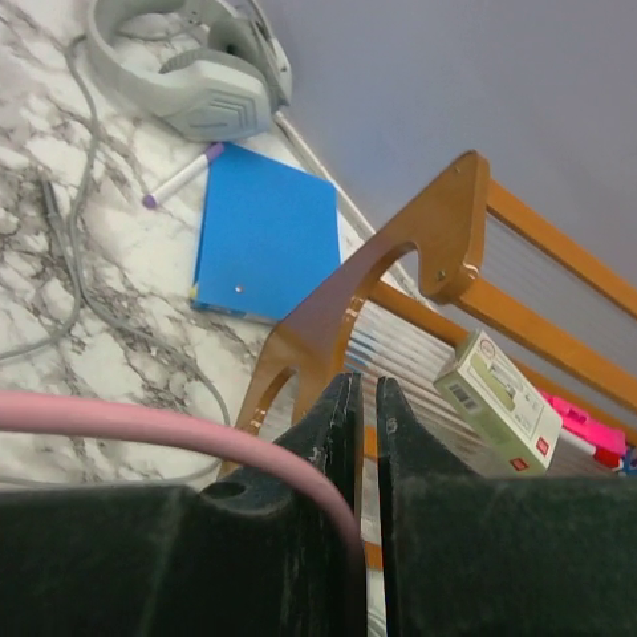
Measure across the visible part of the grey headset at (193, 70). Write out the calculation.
True span ≈ 19.9 cm
Edge pixels: (96, 70), (289, 70)
Span in the image = 289 - 96 = 193 px
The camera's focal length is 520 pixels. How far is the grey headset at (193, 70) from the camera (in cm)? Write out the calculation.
Distance = focal length * true span / span in the image = 520 * 19.9 / 193 = 53.6 cm
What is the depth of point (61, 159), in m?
0.48
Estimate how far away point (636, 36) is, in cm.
42.4
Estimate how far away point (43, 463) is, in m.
0.38
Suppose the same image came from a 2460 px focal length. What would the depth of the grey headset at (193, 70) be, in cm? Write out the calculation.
Distance = focal length * true span / span in the image = 2460 * 19.9 / 193 = 253.6 cm
